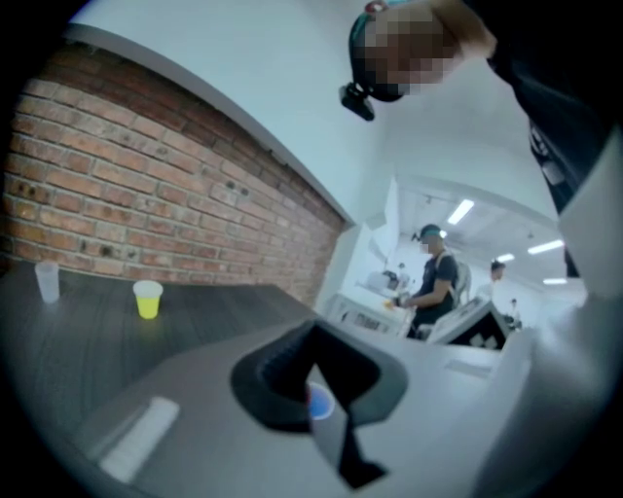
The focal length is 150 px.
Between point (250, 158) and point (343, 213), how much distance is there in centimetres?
83.8

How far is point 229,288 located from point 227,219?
0.307 m

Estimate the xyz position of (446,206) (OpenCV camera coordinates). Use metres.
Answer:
(3.203, -1.024, 2.749)

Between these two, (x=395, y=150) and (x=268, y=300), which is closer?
(x=268, y=300)

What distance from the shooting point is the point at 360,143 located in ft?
3.317

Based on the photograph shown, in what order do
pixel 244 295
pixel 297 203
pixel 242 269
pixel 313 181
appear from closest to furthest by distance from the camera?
pixel 244 295
pixel 242 269
pixel 313 181
pixel 297 203

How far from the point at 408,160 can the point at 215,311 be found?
194.7cm

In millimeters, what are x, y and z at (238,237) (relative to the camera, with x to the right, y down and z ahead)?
(-336, -51, 619)

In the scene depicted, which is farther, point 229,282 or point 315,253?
point 315,253

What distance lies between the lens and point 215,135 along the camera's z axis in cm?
40.2

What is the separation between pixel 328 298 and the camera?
1.411 meters

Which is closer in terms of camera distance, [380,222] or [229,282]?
[229,282]

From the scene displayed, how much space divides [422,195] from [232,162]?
378.5 cm

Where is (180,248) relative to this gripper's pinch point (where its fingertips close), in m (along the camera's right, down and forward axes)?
(-0.493, -0.056, 0.323)

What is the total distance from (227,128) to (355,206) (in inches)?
42.73

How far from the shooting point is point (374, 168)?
138.8cm

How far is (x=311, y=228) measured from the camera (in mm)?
1029

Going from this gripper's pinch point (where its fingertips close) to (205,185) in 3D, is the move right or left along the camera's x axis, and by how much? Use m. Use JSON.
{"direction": "left", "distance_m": 0.401}

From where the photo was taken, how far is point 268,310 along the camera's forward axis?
55.9 centimetres

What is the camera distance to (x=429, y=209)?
127.79 inches

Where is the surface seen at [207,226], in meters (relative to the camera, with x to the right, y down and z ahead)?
(-0.407, -0.090, 0.498)

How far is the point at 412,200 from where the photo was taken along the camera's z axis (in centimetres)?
323.4

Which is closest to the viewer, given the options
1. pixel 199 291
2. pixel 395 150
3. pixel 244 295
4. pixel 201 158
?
pixel 201 158

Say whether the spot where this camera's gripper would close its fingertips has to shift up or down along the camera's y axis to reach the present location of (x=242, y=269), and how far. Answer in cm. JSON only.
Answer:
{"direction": "down", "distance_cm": 5.0}

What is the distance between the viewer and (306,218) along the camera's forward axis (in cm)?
96.1

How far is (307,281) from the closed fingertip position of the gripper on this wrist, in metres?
1.109

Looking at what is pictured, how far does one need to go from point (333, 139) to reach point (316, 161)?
221 mm
